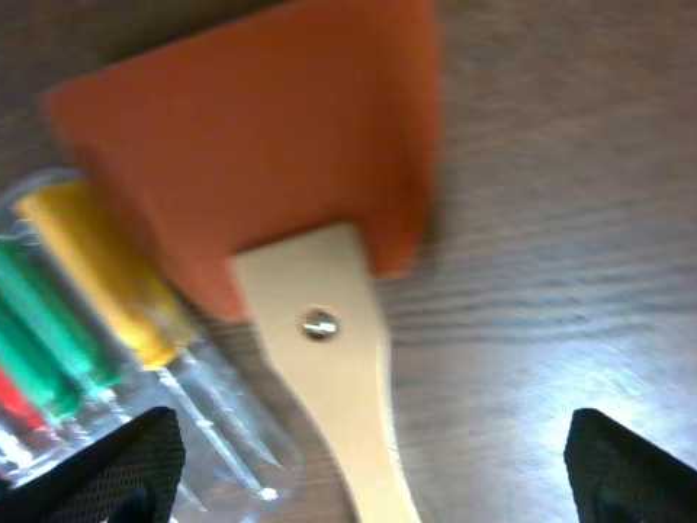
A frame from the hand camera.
The photo places pixel [42, 275] at a depth of one hundred forty-two millimetres.
Relative to the camera, pixel [431, 443] sits at a depth of one hundred fifty-two millimetres.
Looking through the camera, pixel [386, 262] is about one hundred twenty-five millimetres away.
Pixel [143, 205] lies at roughly one hundred twenty-five millimetres from the camera.
Relative to the camera, pixel [597, 403] sits at a depth of one hundred forty-three millimetres.
Along the camera's viewing axis, pixel [687, 392] is one hundred thirty-nine millimetres out.
